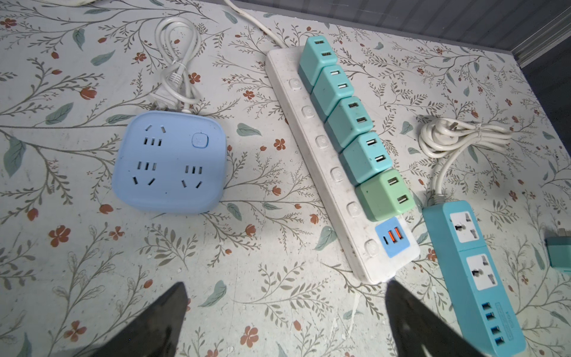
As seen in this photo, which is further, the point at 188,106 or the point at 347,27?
the point at 347,27

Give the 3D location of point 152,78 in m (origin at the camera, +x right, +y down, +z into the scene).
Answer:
(-0.171, -0.119, 0.257)

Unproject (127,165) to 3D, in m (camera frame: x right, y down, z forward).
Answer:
(-0.150, -0.012, 0.189)

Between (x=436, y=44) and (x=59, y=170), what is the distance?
64.9 cm

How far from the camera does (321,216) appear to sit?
0.249m

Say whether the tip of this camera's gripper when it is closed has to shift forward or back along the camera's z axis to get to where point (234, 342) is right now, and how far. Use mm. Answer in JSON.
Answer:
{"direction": "forward", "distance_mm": 96}

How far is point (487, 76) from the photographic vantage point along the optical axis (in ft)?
1.419

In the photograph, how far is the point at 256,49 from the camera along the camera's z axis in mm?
311

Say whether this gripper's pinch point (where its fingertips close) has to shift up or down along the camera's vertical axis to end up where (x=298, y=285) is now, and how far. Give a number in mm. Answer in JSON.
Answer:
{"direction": "down", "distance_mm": 58}

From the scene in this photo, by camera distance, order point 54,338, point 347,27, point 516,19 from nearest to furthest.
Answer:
1. point 54,338
2. point 347,27
3. point 516,19

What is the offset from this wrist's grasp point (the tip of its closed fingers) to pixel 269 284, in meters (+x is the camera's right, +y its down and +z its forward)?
(-0.017, 0.054, 0.118)

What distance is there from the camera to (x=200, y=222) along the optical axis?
0.216 m

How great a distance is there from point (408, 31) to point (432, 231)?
1.409ft

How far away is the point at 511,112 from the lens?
1.347ft

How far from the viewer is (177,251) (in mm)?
203

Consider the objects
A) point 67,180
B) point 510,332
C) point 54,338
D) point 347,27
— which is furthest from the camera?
point 347,27

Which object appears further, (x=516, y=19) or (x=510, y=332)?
(x=516, y=19)

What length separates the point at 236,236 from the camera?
0.721 ft

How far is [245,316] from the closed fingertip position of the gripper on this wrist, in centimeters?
13.5

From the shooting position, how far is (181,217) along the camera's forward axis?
213 mm

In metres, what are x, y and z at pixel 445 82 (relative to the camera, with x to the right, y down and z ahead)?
(0.312, -0.176, 0.393)

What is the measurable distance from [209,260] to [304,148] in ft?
0.529

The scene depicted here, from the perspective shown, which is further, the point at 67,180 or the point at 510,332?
the point at 510,332

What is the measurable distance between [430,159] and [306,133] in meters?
0.220

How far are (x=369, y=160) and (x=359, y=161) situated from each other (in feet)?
0.042

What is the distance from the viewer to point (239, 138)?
0.258 m

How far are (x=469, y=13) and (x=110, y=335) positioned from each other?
0.759 metres
